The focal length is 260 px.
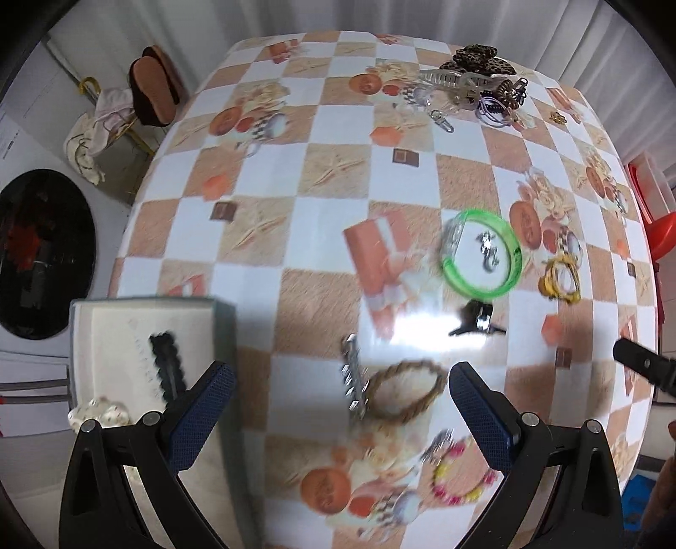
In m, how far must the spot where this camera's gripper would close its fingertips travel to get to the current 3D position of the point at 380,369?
0.067

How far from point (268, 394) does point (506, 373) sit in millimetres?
194

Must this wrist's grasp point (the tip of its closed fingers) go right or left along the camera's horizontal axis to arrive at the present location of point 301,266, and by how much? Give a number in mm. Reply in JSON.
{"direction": "left", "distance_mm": 31}

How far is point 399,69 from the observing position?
0.257 meters

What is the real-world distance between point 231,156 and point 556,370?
15.18 inches

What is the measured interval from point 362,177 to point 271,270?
0.375 ft

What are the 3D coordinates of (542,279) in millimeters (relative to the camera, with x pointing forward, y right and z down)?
(192, 189, -9)

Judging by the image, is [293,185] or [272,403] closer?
[272,403]

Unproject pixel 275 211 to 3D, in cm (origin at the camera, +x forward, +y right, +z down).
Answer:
(21.5, -5.7, -6.7)

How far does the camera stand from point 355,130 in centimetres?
23.2

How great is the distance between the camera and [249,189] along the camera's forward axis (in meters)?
0.220

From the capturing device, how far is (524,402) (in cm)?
17.0

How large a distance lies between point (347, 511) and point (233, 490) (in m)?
0.096

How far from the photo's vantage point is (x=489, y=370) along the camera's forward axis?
0.588ft

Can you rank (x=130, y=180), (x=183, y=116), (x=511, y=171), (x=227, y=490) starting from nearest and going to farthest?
(x=227, y=490), (x=511, y=171), (x=183, y=116), (x=130, y=180)

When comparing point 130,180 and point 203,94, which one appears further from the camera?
point 130,180

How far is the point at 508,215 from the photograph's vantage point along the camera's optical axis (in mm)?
205

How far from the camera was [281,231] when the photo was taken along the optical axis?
0.210 metres

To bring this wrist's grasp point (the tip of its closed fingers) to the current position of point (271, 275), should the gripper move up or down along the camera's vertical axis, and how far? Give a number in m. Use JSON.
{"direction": "up", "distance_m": 0.045}

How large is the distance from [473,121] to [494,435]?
0.315m

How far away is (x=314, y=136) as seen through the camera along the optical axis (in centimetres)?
23.2

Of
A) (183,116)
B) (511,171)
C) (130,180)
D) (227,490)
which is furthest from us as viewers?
(130,180)

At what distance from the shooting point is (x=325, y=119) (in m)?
0.237

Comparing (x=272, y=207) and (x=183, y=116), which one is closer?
(x=272, y=207)

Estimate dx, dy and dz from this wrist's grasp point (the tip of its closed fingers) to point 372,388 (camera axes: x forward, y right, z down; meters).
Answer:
(0.052, 0.024, 0.040)

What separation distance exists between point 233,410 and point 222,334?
63 millimetres

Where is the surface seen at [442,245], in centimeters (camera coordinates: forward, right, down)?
(20.2, 8.4, -3.6)
